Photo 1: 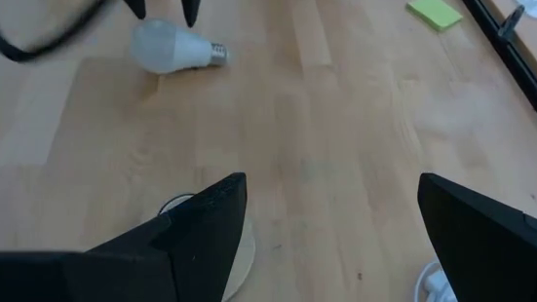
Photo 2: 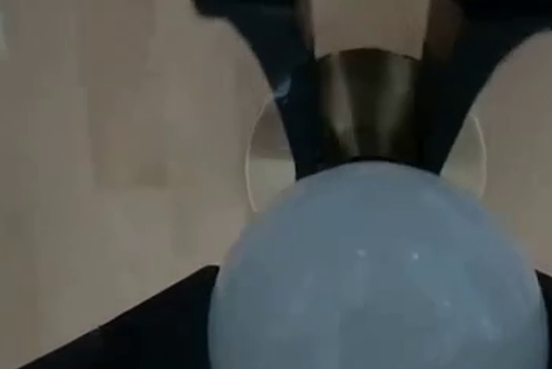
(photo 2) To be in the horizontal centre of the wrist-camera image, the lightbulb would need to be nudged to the left.
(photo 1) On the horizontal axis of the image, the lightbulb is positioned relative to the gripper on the left.
